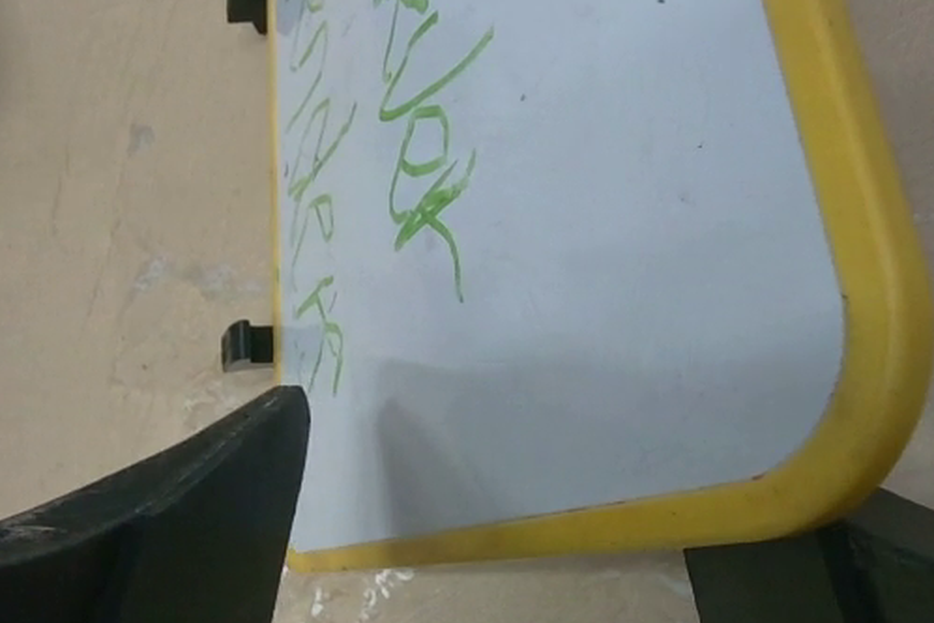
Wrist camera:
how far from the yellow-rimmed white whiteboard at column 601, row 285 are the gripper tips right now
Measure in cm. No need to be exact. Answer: approx. 6 cm
